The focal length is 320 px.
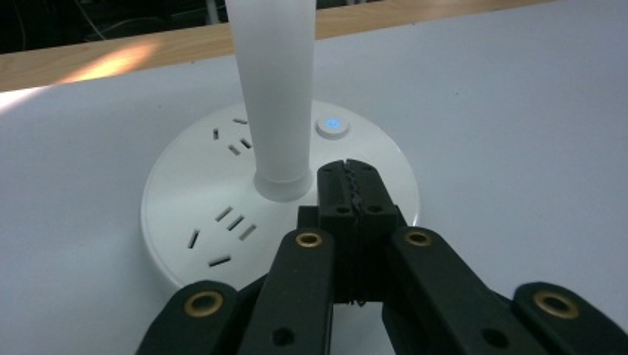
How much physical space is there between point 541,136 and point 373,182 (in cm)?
17.0

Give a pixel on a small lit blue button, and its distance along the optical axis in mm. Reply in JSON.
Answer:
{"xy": [332, 126], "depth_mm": 155}

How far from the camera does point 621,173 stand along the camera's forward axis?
0.18 metres

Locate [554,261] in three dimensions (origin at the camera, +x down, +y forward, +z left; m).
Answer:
(0.039, 0.149, -0.112)

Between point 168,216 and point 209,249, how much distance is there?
0.02 metres

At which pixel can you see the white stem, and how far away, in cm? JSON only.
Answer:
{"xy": [271, 89], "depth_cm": 9.2}

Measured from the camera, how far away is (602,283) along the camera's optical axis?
0.468ft

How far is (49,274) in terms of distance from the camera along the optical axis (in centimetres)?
13.8

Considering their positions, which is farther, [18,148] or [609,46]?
[609,46]

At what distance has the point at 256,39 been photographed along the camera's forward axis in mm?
80

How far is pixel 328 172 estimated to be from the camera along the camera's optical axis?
10.3 centimetres

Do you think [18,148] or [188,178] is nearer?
[188,178]

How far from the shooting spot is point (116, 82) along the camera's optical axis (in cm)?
22.5

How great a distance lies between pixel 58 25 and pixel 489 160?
1630 mm

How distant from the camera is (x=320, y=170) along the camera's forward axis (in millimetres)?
111

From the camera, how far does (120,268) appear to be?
14.0 cm

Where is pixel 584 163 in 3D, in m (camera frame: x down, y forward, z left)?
(-0.009, 0.189, -0.160)

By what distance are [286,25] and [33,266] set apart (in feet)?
0.50

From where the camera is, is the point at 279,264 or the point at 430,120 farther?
the point at 430,120
